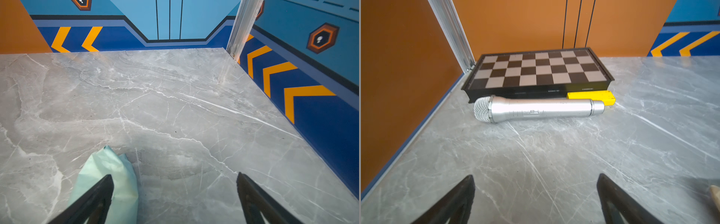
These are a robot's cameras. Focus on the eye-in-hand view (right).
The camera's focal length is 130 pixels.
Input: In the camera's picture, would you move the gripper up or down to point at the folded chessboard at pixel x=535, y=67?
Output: up
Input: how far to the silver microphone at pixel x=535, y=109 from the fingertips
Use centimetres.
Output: ~13.6 centimeters
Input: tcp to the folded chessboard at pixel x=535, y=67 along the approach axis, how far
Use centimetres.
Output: ~25.0 centimeters
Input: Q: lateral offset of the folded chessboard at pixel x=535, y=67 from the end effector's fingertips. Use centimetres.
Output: left by 0.1 centimeters
